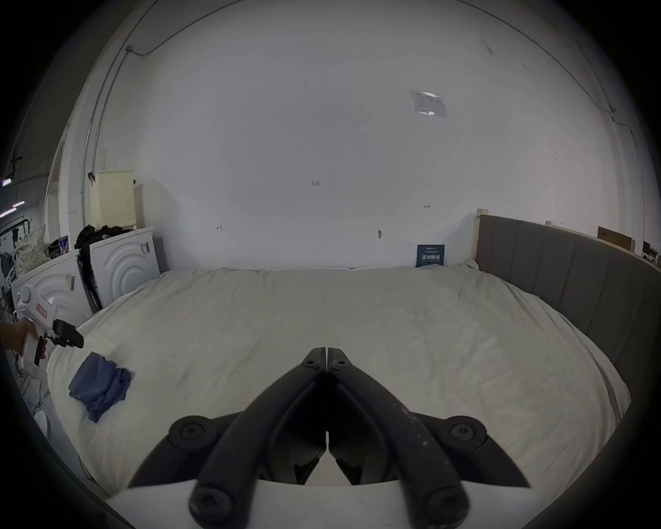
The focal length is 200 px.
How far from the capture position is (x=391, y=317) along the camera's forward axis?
1.811 feet

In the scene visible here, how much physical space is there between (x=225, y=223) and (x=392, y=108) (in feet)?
3.947

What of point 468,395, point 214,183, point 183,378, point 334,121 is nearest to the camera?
point 468,395

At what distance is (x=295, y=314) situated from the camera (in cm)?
60.3

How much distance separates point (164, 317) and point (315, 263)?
814 millimetres

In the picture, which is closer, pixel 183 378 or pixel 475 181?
pixel 183 378

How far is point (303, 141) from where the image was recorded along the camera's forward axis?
3.024 feet

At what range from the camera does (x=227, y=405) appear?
0.903 feet

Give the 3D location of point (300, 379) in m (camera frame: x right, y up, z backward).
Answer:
(-0.013, -0.050, -0.076)

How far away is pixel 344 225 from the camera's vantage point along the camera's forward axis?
1042 mm

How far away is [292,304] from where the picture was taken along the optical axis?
0.665 meters

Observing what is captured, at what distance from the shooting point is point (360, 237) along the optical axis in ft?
3.462

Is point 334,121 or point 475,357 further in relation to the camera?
point 334,121

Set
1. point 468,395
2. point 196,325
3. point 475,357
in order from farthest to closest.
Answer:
1. point 196,325
2. point 475,357
3. point 468,395

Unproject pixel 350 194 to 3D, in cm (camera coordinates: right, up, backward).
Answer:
(10.4, 37.5, -99.3)

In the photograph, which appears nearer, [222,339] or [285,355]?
[285,355]

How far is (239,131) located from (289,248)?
2.609 ft

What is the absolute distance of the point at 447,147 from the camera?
2.793ft

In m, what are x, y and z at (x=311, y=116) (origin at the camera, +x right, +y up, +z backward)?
(-0.109, 0.821, -0.871)

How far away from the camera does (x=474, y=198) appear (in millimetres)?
918

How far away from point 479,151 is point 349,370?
137.6cm

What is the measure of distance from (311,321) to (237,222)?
84.9cm

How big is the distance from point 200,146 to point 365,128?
106.0 centimetres
